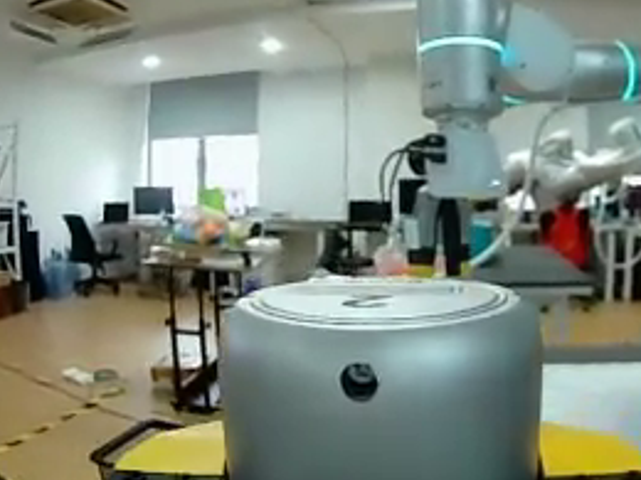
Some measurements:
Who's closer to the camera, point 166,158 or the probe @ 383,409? probe @ 383,409
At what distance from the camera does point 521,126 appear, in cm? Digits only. 446.5
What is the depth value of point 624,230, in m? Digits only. 4.099
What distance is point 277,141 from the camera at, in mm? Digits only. 5181
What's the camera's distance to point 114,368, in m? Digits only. 2.953
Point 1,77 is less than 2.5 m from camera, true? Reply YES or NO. NO
